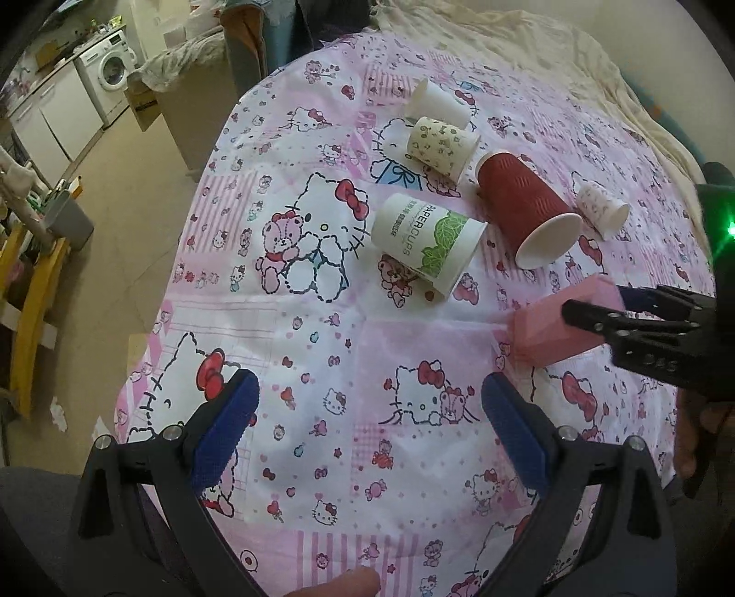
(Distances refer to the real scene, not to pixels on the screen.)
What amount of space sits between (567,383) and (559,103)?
28.78 inches

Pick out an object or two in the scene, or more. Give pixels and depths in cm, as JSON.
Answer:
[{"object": "small patterned cup", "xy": [600, 211], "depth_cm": 28.0}, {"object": "green-print cup", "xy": [424, 241], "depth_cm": 20.6}, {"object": "red cup", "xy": [526, 213], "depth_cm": 22.8}, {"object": "white cup", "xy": [437, 106], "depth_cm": 31.1}, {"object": "pink Hello Kitty cloth", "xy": [321, 331], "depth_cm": 20.7}, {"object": "floral cup", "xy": [440, 144], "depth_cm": 26.8}]

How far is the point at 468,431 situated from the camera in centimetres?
19.1

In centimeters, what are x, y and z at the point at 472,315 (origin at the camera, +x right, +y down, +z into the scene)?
(9.2, 1.9, 24.1)

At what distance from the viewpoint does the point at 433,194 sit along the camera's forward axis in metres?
0.295

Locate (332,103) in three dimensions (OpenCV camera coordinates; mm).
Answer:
(-53, -274, 337)

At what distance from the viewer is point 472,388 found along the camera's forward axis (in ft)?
0.696

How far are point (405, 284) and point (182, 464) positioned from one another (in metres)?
0.218

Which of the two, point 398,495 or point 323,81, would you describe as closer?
point 398,495

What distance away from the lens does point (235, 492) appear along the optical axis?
5.53 inches

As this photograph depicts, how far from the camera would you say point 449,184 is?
311 mm

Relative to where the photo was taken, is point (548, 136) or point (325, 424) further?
point (548, 136)

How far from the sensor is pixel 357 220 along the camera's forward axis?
0.870ft

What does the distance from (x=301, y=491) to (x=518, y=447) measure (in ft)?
0.485

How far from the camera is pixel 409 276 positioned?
251 millimetres

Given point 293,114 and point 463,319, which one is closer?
point 463,319

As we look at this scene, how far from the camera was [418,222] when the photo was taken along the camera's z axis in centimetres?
20.9

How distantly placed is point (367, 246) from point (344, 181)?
0.077 meters
